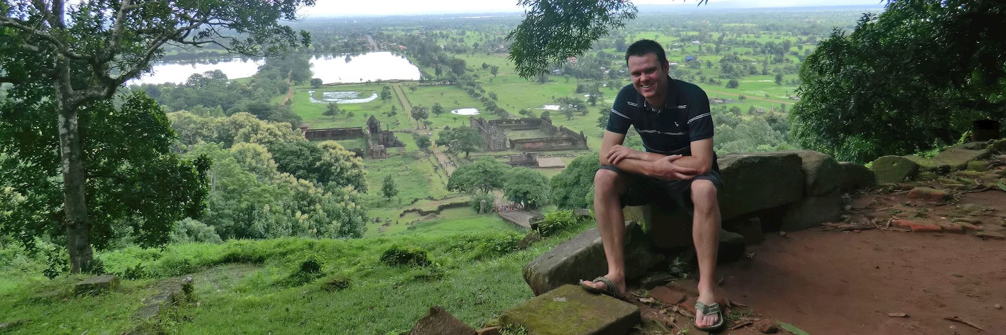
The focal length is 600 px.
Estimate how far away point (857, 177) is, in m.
4.938
